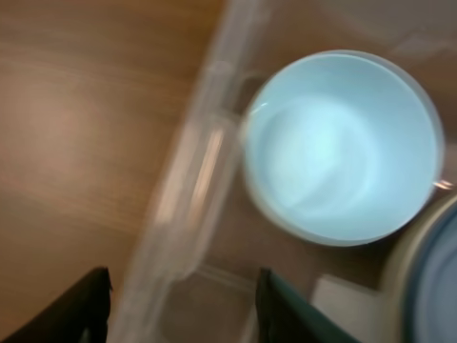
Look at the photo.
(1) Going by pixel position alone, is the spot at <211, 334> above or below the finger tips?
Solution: In the camera image, the spot at <211, 334> is below the finger tips.
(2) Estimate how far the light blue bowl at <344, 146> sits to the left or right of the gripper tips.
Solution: Close to 4.7 inches right.
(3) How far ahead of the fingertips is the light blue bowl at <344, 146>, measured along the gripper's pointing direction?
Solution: The light blue bowl at <344, 146>: 5.7 inches.
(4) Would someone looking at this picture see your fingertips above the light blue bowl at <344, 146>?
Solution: No.
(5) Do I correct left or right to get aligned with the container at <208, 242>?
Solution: Right, that's it.
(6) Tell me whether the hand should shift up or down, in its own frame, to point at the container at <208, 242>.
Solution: It's down.
